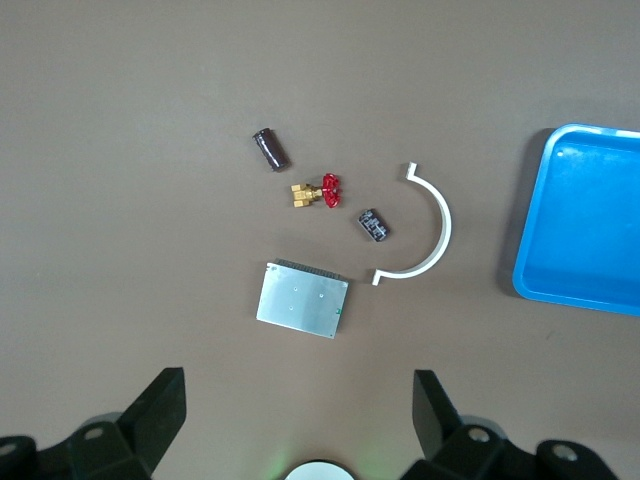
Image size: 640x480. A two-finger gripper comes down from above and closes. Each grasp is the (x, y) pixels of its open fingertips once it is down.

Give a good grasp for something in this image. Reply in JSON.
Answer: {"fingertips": [[316, 191], [344, 188]]}

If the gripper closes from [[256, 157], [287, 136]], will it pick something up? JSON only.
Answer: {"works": true}

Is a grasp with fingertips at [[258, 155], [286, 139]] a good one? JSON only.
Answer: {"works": true}

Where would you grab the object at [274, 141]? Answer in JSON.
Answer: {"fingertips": [[260, 157], [286, 141]]}

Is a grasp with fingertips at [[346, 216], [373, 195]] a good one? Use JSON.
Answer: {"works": false, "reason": "slips"}

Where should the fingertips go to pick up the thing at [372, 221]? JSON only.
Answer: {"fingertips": [[361, 233], [385, 215]]}

